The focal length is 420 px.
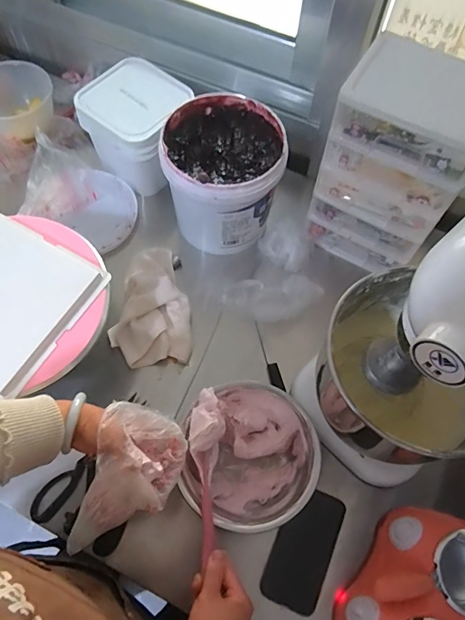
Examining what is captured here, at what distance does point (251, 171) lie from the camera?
68.9 cm

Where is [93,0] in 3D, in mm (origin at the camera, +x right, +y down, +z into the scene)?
(-255, -560, 832)

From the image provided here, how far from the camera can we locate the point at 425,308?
0.349 m

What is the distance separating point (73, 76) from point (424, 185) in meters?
0.783

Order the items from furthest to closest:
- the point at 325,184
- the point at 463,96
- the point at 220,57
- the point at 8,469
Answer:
the point at 220,57 → the point at 325,184 → the point at 463,96 → the point at 8,469

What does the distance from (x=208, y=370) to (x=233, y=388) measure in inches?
9.69

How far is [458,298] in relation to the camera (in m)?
0.335

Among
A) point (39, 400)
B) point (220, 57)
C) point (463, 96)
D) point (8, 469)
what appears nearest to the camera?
point (8, 469)

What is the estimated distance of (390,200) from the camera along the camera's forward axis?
2.213ft

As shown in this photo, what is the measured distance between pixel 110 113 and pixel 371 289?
54.6 cm

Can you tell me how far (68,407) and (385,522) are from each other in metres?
0.465

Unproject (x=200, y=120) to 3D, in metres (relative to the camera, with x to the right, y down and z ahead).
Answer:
(-0.053, -0.312, 0.740)

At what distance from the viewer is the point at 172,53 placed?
857 millimetres

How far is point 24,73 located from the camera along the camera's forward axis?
34.08 inches

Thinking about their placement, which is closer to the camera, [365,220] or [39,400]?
[39,400]

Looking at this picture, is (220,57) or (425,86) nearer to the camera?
(425,86)

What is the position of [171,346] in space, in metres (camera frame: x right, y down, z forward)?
(-0.102, 0.064, 0.699)

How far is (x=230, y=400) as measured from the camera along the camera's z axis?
2.066 ft

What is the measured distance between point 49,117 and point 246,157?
0.419 meters

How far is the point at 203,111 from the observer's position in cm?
74.0

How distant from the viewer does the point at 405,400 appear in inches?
21.67

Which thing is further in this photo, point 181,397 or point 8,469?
point 181,397

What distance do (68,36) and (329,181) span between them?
2.149 ft
